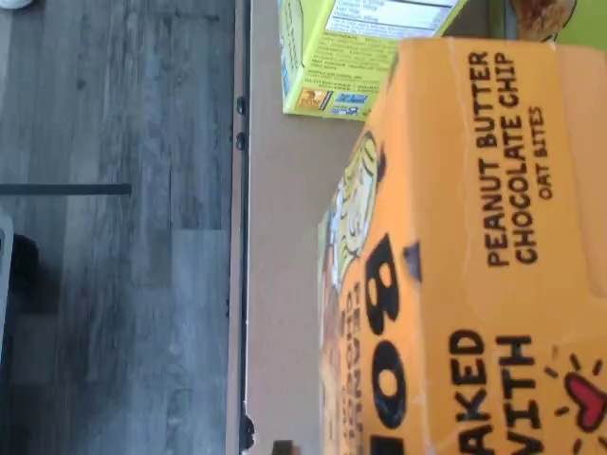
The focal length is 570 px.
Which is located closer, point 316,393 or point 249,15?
point 316,393

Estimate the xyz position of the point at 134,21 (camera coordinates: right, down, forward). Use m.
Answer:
(-0.331, -0.404, 1.074)

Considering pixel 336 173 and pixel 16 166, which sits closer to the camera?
pixel 336 173

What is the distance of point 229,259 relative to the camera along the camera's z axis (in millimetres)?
980

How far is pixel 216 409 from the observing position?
91.4 centimetres

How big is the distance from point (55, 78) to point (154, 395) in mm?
585

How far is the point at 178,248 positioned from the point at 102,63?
14.77 inches

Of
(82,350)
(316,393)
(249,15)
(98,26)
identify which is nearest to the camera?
(316,393)

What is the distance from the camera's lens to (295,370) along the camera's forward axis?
0.247 meters

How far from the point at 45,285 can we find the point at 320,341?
814mm

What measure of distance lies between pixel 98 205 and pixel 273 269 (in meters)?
0.800

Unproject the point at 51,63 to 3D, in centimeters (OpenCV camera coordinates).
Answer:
(-46.7, -31.4, 103.4)

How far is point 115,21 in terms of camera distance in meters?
1.069

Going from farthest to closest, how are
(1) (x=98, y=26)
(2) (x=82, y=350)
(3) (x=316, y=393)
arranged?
(1) (x=98, y=26), (2) (x=82, y=350), (3) (x=316, y=393)

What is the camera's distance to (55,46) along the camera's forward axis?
1.042 m

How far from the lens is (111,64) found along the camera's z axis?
1045 mm

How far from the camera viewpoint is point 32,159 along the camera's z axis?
0.984m

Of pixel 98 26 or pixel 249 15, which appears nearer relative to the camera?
pixel 249 15

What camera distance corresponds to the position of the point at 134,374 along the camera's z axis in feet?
2.997

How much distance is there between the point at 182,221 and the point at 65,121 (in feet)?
0.891

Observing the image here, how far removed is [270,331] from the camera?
25.0 cm

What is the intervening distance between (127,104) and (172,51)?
0.439 feet

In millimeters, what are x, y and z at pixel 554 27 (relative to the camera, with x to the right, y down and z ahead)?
(102, -88, 242)
